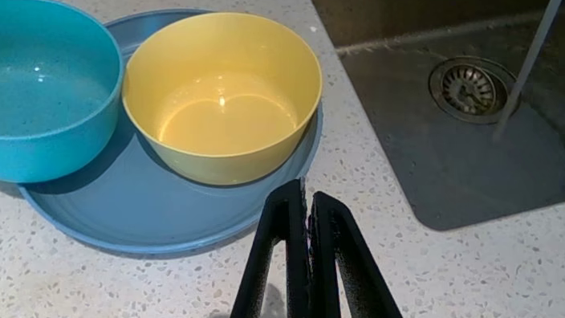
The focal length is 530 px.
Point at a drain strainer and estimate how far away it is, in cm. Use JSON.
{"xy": [469, 79], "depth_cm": 66.3}
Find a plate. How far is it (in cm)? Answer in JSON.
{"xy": [131, 208], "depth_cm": 32.1}
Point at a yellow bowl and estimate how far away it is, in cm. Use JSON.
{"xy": [223, 71], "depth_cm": 36.2}
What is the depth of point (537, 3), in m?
0.669
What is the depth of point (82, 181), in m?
0.329
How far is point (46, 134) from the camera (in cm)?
27.0
